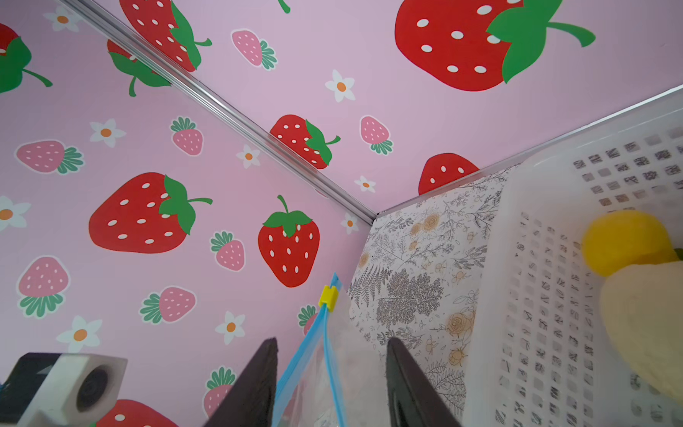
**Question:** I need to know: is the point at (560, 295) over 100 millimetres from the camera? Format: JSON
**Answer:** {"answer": true}

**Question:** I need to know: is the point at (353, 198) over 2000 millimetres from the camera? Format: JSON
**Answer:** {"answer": false}

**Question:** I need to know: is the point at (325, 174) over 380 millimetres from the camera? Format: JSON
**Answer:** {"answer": true}

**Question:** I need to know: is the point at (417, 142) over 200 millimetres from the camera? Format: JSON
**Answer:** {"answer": true}

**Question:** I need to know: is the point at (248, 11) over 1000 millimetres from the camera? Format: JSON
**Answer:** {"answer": false}

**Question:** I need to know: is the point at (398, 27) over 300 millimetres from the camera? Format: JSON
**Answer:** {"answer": true}

